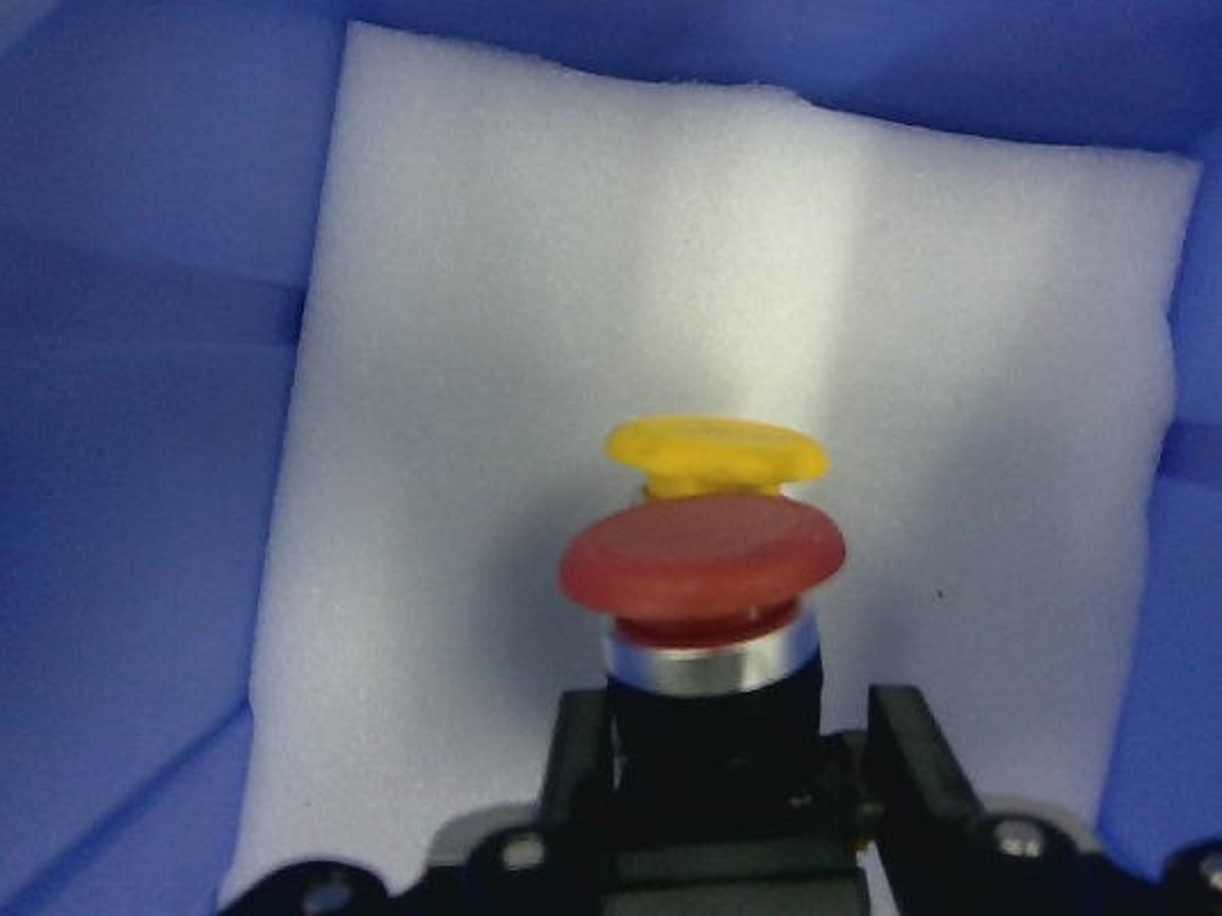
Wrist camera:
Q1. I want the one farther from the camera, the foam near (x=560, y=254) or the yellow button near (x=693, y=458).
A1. the foam

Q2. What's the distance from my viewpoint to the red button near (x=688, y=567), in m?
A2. ~0.14m

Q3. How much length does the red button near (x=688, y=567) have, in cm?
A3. ~4cm

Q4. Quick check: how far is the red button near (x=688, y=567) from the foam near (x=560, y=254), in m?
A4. ~0.09m

